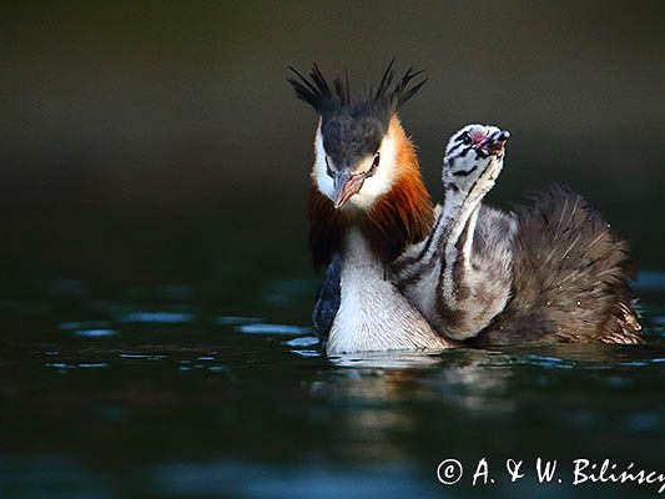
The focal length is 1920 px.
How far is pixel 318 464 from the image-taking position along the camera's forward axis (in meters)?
7.96

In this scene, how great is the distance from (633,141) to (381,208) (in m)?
14.5

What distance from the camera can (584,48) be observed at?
28782mm

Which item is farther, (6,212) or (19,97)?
(19,97)

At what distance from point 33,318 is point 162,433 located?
439 centimetres

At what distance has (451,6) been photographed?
29219 mm

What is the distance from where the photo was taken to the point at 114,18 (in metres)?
29.3

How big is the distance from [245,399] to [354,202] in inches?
77.8

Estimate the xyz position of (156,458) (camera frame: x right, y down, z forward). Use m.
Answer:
(-0.74, 0.88, 8.10)

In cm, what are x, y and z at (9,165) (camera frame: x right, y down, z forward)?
(-396, -103, 2347)

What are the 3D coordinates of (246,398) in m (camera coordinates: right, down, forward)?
(-0.42, 0.73, 9.43)

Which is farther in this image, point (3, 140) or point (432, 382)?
point (3, 140)

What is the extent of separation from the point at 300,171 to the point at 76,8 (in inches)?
319

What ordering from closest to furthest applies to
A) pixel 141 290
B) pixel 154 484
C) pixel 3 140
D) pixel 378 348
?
pixel 154 484, pixel 378 348, pixel 141 290, pixel 3 140

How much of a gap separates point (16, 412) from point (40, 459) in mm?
1047

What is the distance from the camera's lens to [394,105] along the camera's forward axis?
11.4 metres

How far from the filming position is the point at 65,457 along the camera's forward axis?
817cm

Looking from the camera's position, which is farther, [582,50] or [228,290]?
[582,50]

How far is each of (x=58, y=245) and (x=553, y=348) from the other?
22.9 feet

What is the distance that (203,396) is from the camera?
9.51 m

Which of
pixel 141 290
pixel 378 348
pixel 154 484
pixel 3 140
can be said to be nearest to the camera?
pixel 154 484

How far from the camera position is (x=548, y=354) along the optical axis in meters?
10.7

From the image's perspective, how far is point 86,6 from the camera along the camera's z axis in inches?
1161
